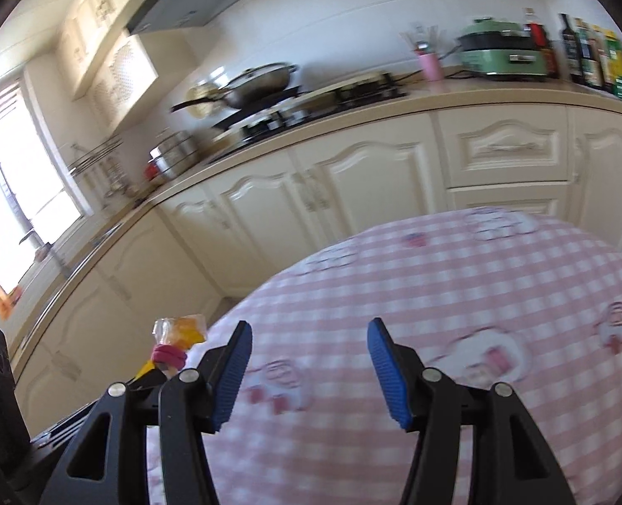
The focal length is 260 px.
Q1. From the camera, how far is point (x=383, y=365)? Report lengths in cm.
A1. 9.3 centimeters

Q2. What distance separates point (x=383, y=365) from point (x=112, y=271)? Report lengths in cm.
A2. 119.9 centimeters

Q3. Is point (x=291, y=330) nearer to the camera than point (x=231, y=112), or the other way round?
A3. point (x=291, y=330)

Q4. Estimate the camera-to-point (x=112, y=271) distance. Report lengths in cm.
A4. 88.6 centimeters

